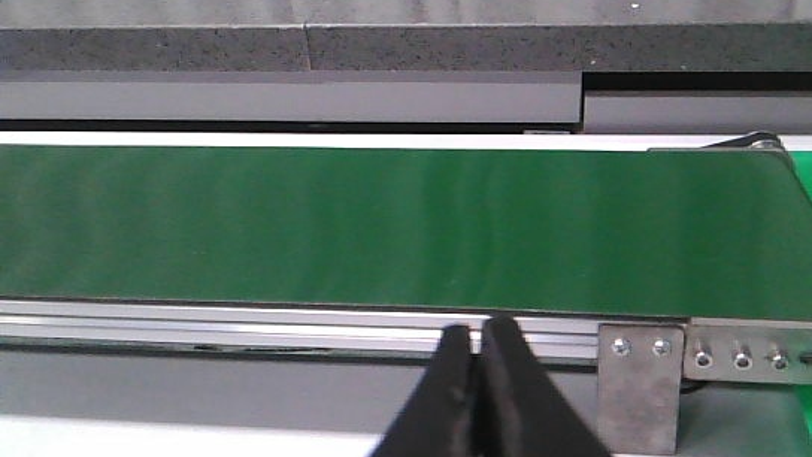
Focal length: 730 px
(1) If the metal bracket were dragged vertically to the bottom of the photo, would the bottom-left quarter contain it?
Solution: No.
(2) Pulling the metal bracket to centre it in the picture: is the leading edge its left or right side?
Solution: Left.
